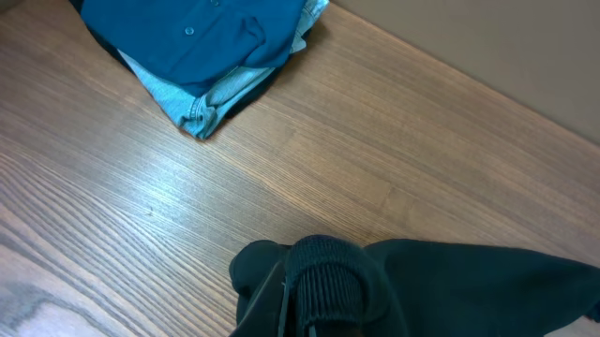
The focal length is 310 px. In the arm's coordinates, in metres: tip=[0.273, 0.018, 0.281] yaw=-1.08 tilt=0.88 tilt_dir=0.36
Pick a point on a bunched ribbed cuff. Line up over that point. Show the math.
Bunched ribbed cuff: pixel (322, 280)
Going straight down, the gripper lands at: (258, 293)
Offset right in the image ~ 0.004 m
Offset up in the image ~ -0.002 m
Image right, in the arm's axes = (cos(yaw), sin(yaw)) = (cos(-1.08), sin(-1.08)) = (0.471, -0.882)
Image up, in the arm's axes = (-sin(yaw), cos(yaw)) = (0.882, 0.471)
Move = offset right * image right + offset up * image up = 0.004 * (0.471, -0.882) + (-0.002) * (0.882, 0.471) = (0.000, -0.004) m
Target = tip + move = (0.273, 0.018) + (0.000, -0.004) = (0.273, 0.014) m
Length of the move = sqrt(0.000**2 + (-0.004)**2) = 0.004 m
Lined up to begin with (within 0.02 m)? 0.004 < 0.02, so yes
